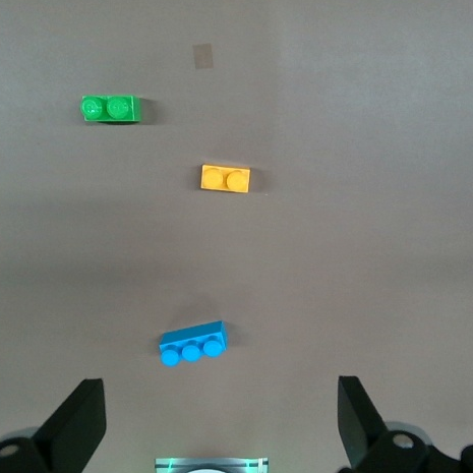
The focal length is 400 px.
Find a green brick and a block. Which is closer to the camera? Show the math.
Green brick: at (97, 108), depth ≈ 47.7 cm
Block: at (189, 343), depth ≈ 57.2 cm
Compare the depths: 47.7 < 57.2
Closer: green brick
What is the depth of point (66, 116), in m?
0.526
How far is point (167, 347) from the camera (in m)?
0.577
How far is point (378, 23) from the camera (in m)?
0.507
